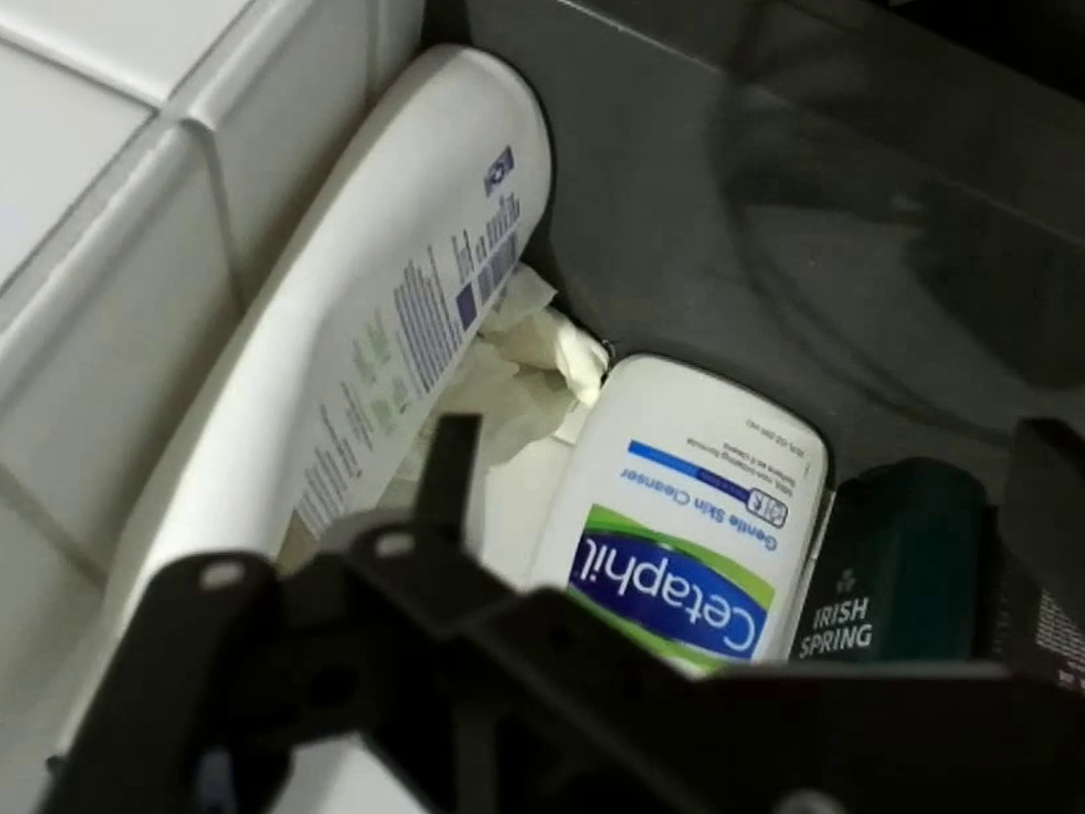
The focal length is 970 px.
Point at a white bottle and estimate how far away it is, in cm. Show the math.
Pixel: (693, 481)
Edge pixels: (568, 468), (801, 566)
Size in the image = √((801 − 568)² + (566 − 468)²) = 253 px
Real size ≈ 9.5 cm
Depth = focal length × real size ÷ size in the image = 970 × 9.5 ÷ 253 = 36.4 cm
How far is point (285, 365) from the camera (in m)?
0.231
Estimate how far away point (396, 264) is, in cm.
26.2
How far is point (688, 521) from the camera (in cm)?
35.4
